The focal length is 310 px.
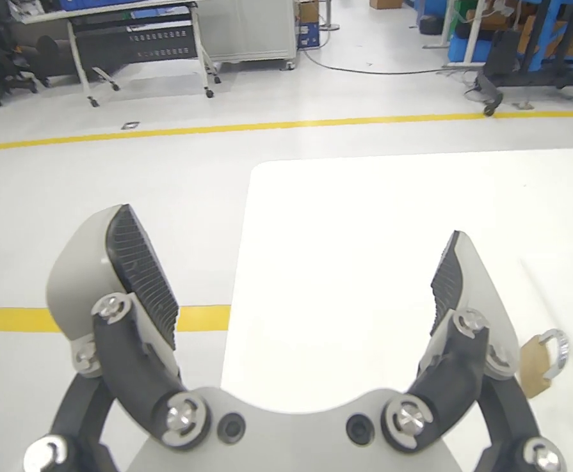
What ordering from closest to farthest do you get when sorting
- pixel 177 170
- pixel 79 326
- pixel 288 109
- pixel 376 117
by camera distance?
pixel 79 326 < pixel 177 170 < pixel 376 117 < pixel 288 109

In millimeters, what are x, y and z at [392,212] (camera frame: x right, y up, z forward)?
(146, 33, 416)

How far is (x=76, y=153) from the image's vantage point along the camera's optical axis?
6.970ft

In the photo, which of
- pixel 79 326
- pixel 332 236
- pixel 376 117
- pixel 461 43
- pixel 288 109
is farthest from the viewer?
pixel 461 43

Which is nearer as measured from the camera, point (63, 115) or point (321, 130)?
point (321, 130)

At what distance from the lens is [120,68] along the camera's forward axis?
343.8cm

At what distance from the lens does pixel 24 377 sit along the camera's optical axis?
1.03 m

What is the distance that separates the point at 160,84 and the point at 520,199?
3284mm

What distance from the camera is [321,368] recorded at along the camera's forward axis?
11.42 inches

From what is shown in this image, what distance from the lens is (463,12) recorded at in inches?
98.68

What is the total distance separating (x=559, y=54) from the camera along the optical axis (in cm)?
201.7

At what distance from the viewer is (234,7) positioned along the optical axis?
8.361 feet

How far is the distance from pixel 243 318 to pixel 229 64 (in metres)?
3.40

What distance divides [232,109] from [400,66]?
1647 mm

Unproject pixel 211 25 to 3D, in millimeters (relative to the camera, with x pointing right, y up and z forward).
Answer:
(-683, 1906, 2640)

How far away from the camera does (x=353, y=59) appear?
9.713ft

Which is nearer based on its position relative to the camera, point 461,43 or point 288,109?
point 288,109

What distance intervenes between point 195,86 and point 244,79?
18.06 inches

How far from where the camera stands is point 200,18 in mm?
2601

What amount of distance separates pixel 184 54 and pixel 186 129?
826mm

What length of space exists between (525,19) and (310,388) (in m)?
3.42

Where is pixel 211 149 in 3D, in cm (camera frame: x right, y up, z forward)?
(-48.4, 55.6, 196.7)

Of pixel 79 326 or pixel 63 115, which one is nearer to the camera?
pixel 79 326
